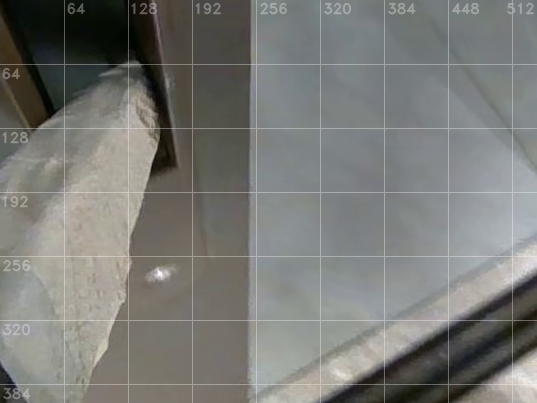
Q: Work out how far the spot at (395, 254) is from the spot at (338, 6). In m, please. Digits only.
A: 0.49
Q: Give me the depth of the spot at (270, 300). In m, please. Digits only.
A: 1.24
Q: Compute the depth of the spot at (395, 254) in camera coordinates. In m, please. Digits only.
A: 1.27
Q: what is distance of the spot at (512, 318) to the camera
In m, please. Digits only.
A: 1.22
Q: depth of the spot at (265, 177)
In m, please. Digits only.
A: 1.30
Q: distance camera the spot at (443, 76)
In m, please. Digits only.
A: 1.38
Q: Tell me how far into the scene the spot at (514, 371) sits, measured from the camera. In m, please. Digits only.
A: 1.17
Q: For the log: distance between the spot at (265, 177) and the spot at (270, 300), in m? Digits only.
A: 0.21
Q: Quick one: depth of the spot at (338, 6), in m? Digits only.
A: 1.42
